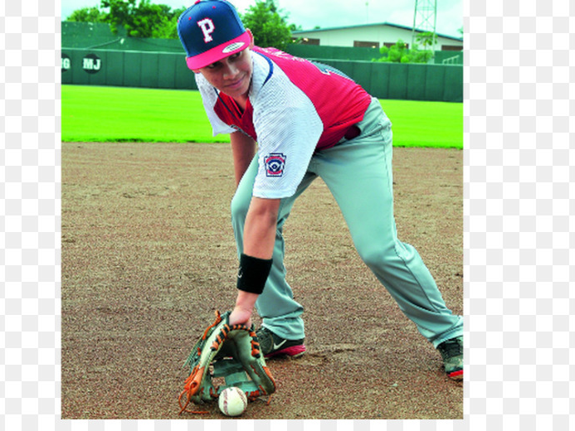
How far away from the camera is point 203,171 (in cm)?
806

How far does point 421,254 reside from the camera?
477cm

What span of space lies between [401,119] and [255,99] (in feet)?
47.9

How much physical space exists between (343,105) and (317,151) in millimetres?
237

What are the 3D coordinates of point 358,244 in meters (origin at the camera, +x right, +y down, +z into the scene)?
(0.28, 0.11, 2.65)

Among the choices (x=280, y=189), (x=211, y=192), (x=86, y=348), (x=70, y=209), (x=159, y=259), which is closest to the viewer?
(x=280, y=189)

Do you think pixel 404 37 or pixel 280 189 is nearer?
pixel 280 189

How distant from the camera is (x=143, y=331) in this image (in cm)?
317

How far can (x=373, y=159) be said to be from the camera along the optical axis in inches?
108

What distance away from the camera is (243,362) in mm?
2531

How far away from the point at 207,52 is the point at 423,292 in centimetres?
131

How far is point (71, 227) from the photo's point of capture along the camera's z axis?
5165 millimetres

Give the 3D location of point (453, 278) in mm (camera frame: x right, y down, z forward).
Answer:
(1015, 389, 4205)

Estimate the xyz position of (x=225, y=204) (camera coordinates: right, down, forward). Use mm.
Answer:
(-579, -104, 6319)

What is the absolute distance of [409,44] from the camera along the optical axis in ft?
169

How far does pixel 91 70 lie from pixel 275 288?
2532 centimetres

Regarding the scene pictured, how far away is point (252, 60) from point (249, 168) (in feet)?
2.09

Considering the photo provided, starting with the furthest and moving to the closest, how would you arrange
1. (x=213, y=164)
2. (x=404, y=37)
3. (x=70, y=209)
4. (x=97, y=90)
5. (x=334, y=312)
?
1. (x=404, y=37)
2. (x=97, y=90)
3. (x=213, y=164)
4. (x=70, y=209)
5. (x=334, y=312)

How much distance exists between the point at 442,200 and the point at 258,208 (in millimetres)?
4844

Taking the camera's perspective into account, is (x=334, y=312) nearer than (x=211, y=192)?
Yes

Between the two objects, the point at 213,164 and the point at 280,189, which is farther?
the point at 213,164

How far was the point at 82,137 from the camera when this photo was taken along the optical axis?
33.5ft

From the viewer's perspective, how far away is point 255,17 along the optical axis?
2959 cm
